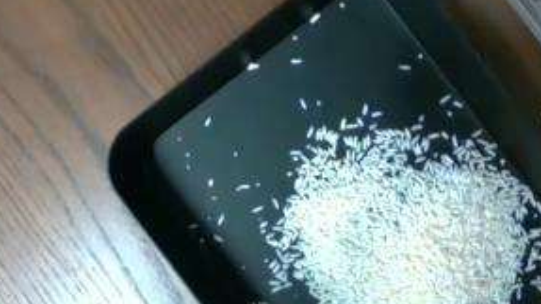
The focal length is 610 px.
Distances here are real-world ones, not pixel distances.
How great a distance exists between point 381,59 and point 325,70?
0.032 meters

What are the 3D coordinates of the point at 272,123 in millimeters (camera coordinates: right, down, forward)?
(0, -16, 352)

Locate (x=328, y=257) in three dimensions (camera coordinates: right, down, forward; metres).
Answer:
(0.032, 0.061, 0.353)

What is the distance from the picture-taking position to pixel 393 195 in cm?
35.1

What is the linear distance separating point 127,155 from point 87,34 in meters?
0.077

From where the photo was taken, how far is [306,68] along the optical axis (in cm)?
35.1

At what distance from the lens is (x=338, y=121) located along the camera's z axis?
351mm

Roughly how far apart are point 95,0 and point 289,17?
115 mm

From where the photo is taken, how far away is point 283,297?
13.99 inches

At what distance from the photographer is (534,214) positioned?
350 mm

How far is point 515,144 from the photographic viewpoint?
34.8 cm

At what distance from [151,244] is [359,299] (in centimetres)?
12.5

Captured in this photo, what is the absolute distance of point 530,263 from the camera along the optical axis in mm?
350

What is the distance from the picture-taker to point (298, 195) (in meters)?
0.353

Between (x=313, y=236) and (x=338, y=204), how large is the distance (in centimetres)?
2.3

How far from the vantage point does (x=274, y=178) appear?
353 mm

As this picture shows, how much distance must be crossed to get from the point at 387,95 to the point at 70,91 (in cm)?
18.5

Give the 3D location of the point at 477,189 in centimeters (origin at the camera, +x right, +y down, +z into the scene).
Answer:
(11.4, 2.1, 35.0)
